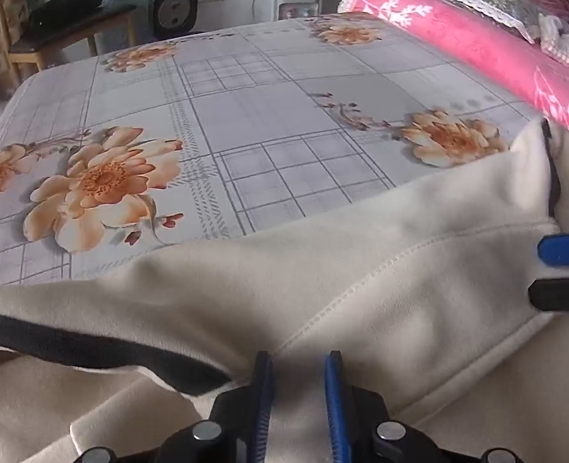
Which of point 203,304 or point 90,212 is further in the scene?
point 90,212

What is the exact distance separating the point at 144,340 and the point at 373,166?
0.187 meters

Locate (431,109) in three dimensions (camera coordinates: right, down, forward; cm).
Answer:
(13.4, -11.6, 30.5)

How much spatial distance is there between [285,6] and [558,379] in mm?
1813

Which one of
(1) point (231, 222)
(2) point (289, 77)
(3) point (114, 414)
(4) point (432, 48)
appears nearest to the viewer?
(3) point (114, 414)

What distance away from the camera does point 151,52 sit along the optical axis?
1.363 ft

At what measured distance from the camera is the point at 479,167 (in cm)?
18.8

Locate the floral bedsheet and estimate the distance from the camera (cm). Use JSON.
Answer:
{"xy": [238, 95], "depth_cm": 30.9}

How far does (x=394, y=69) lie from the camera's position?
367mm

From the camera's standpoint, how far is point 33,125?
29.2 cm

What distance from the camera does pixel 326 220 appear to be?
15.7 centimetres

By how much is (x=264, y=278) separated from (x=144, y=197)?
11.9 cm

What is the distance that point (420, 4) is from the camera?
20.74 inches

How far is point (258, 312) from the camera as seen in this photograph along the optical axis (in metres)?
0.129

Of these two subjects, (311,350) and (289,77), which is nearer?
(311,350)

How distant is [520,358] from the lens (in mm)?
131

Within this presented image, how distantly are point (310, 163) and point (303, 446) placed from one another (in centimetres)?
18.0

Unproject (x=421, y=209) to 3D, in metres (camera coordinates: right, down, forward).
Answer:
(0.063, -0.011, 0.159)
